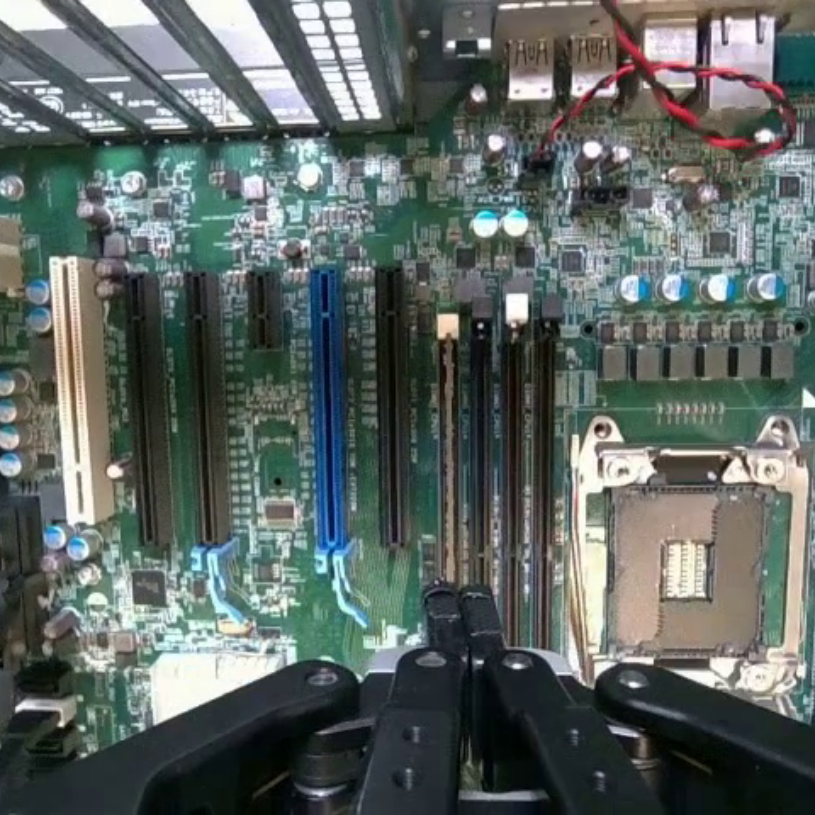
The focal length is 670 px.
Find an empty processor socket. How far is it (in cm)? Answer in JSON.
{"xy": [686, 550], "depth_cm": 21.8}
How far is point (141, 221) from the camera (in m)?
0.219
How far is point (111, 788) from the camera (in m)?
0.075
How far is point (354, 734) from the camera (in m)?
0.098
